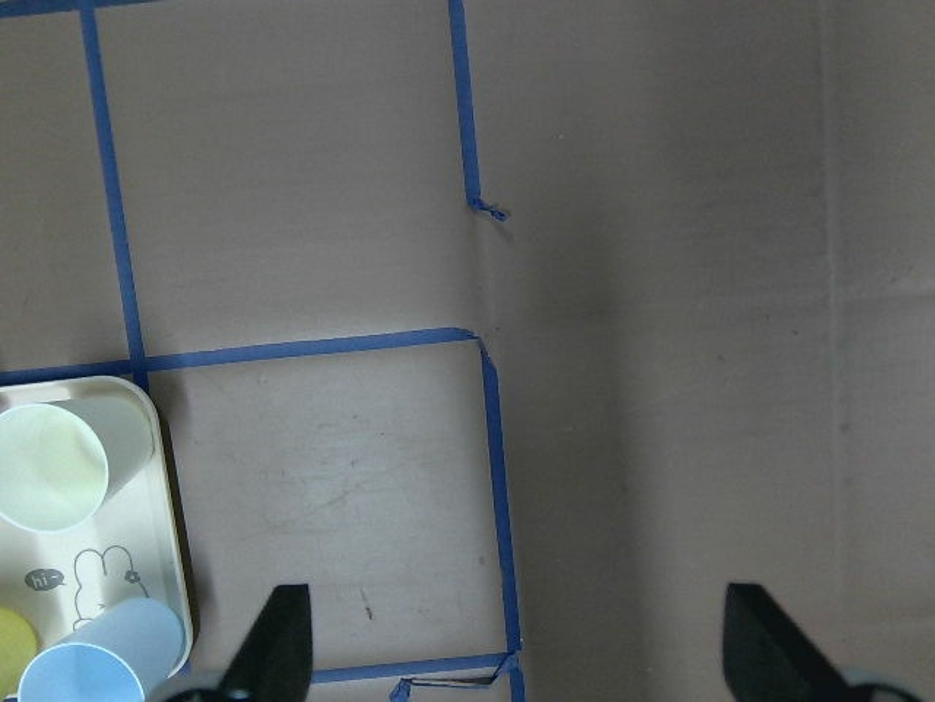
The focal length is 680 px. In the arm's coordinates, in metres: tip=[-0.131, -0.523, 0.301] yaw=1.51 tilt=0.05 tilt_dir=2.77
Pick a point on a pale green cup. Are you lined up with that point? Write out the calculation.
Pale green cup: pixel (51, 465)
Where the gripper would land: (486, 405)
Offset right in the image ~ -0.298 m
Offset up in the image ~ -0.032 m
Image right, in the arm's axes = (cos(yaw), sin(yaw)) = (cos(1.51), sin(1.51)) = (0.061, 0.998)
Image up, in the arm's axes = (-sin(yaw), cos(yaw)) = (-0.998, 0.061)
Move = offset right * image right + offset up * image up = -0.298 * (0.061, 0.998) + (-0.032) * (-0.998, 0.061) = (0.014, -0.299) m
Goal = tip + move = (-0.131, -0.523) + (0.014, -0.299) = (-0.117, -0.822) m
Distance to move = sqrt(0.014**2 + (-0.299)**2) = 0.299 m
Lined up (within 0.02 m)? 0.299 >= 0.02, so no
